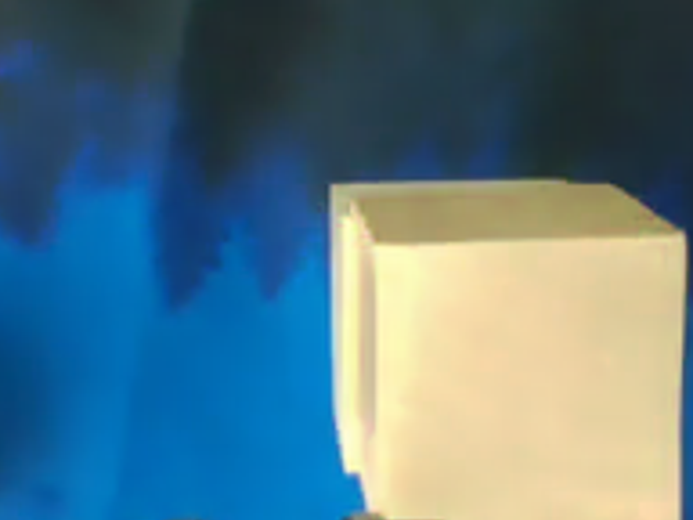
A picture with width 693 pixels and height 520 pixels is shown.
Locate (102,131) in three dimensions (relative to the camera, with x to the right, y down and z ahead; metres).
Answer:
(-0.062, -0.032, 0.411)

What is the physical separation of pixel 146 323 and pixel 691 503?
150 millimetres

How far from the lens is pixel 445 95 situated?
415 millimetres

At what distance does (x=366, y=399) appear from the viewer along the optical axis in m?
0.33

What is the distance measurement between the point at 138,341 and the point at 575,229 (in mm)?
144

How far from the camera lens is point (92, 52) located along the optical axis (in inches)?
16.05

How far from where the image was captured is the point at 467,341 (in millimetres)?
307

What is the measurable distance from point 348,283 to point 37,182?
0.09 m

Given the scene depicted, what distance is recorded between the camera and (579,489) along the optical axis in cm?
31.4

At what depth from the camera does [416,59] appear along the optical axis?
1.354 feet

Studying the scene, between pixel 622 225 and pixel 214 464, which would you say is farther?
pixel 214 464

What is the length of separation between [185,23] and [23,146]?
0.170ft

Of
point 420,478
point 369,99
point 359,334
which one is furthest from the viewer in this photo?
point 369,99

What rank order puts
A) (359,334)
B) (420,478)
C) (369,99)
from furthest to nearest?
(369,99) > (359,334) > (420,478)

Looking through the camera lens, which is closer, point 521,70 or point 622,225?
point 622,225

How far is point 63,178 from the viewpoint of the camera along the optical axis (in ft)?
1.35

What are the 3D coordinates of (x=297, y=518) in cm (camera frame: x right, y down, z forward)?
(-1.3, 6.7, 43.3)

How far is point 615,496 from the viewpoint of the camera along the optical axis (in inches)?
12.38

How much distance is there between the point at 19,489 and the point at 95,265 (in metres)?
0.06

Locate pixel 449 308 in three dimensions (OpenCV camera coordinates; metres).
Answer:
(0.019, 0.009, 0.306)

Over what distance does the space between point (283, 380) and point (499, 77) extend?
96 mm

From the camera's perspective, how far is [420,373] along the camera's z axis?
12.13 inches

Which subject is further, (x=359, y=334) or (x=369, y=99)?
(x=369, y=99)
